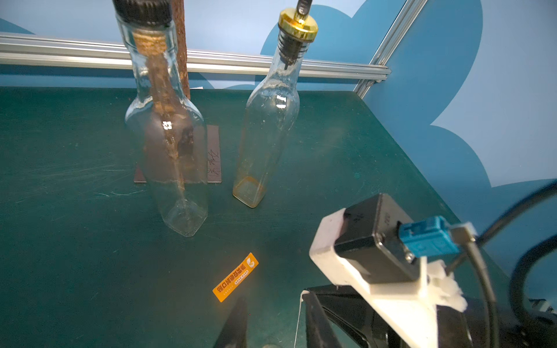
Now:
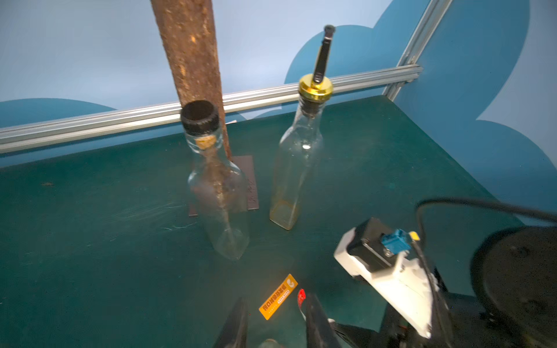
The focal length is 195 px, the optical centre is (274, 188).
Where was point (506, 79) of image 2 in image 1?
[457, 89]
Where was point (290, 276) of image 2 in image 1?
[250, 255]
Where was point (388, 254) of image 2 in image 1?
moved
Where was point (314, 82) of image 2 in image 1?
[298, 14]
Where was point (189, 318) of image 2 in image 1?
[122, 300]
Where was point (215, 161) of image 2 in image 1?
[165, 87]
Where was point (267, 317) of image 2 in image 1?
[221, 299]
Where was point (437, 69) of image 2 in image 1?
[403, 73]
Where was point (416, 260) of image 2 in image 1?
moved
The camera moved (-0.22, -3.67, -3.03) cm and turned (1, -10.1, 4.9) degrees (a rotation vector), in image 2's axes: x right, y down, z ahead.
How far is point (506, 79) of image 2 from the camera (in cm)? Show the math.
In image 1: (457, 89)
Lens distortion: small, but non-square pixels can throw off triangulation
Estimated depth ~ 43.9 cm
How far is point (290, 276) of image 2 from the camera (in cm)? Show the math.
In image 1: (250, 255)
Lens distortion: small, but non-square pixels can throw off triangulation
Estimated depth ~ 34.3 cm
